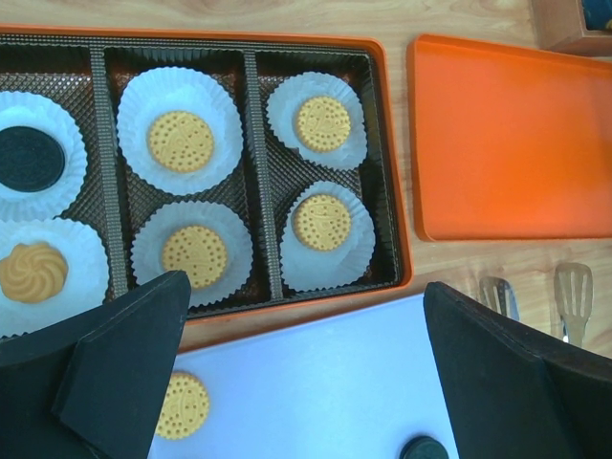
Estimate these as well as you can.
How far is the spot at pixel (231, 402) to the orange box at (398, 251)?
18 cm

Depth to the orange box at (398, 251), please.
33 cm

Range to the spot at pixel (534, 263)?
43 cm

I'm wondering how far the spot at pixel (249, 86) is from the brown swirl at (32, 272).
20 cm

